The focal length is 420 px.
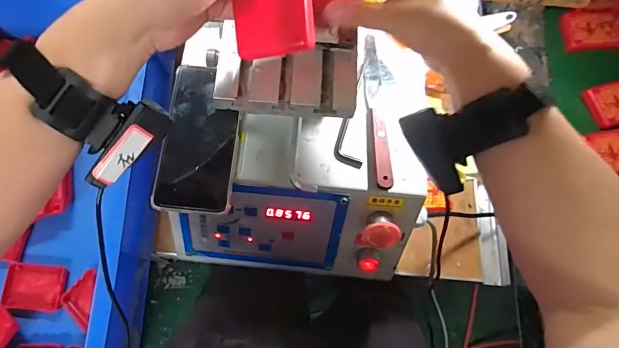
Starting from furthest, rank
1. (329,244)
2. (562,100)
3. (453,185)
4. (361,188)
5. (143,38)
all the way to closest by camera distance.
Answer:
(562,100)
(329,244)
(361,188)
(453,185)
(143,38)

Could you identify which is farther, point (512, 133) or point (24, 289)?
point (24, 289)

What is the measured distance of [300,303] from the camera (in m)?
0.618

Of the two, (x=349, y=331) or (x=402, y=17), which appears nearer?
(x=402, y=17)

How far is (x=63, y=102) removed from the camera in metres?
0.236

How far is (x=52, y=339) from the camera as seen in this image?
0.507 metres

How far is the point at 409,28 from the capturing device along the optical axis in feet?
1.007

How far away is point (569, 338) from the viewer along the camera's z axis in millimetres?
287

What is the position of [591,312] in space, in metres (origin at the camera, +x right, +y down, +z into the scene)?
(0.173, 0.086, 0.281)

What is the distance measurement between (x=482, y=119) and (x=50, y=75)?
0.286m

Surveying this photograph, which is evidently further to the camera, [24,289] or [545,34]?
[545,34]

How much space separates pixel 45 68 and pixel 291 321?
46.2 cm

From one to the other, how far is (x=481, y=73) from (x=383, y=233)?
197mm

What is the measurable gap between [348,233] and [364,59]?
199mm

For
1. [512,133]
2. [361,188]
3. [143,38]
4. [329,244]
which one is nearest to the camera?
[143,38]

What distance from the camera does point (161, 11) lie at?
0.246m

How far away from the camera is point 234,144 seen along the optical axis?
16.89 inches

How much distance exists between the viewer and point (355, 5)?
0.305 metres

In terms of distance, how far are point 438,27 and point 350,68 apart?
8.3 cm

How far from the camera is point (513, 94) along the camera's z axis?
0.292 metres

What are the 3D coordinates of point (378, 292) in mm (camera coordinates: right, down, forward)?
(104, 184, 666)

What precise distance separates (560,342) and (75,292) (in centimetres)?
52.8

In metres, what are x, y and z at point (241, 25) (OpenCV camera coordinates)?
(-0.049, -0.107, 0.295)
